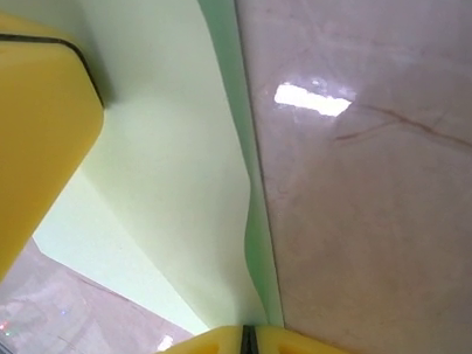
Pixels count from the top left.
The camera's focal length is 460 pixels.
Which side of the fingers is the sheet located at (x=166, y=127) on, and how far over? Answer in cm.
1.4 left

Please tell me if, in the camera image, the end effector must shift up or down to be aimed at the sheet located at (x=166, y=127).
up

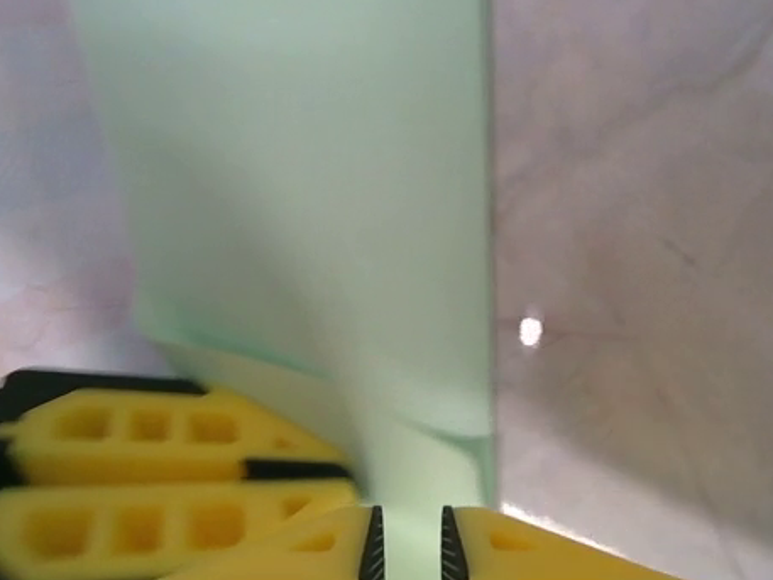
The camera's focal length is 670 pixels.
Which side of the fingers is the paper located at (x=307, y=136) on, and how far over? Answer in cm.
1.7 left

Please tell me if, in the camera image, the end effector must shift up or down to be aimed at the paper located at (x=307, y=136).
up

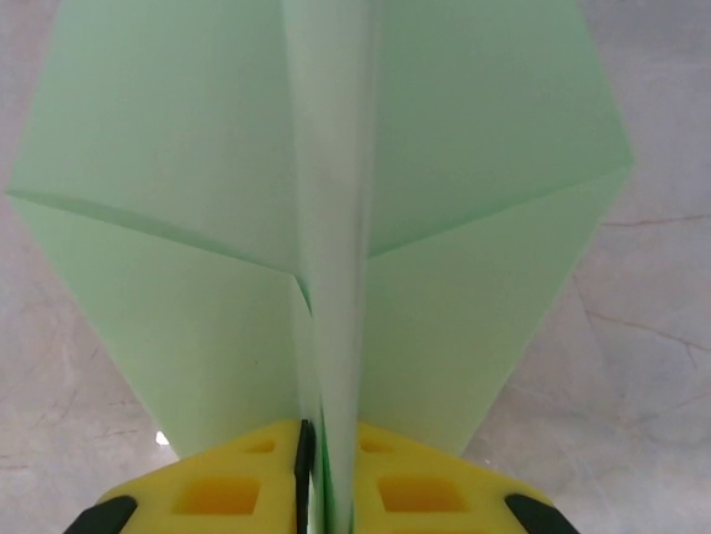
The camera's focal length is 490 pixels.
Which side of the fingers is the paper plane located at (x=195, y=163) on, and how far over? Answer in cm.
2.1 left

Please tell me if, in the camera image, the end effector must shift up or down to be aimed at the paper plane located at (x=195, y=163).
up

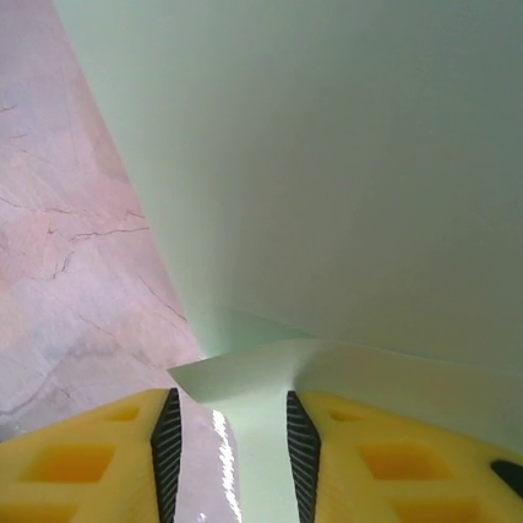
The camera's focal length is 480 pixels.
Which side of the fingers is the sheet located at (x=393, y=156) on, and how far over? Answer in cm.
1.8 right

Please tell me if, in the camera image, the end effector must shift up or down to be aimed at the sheet located at (x=393, y=156).
up

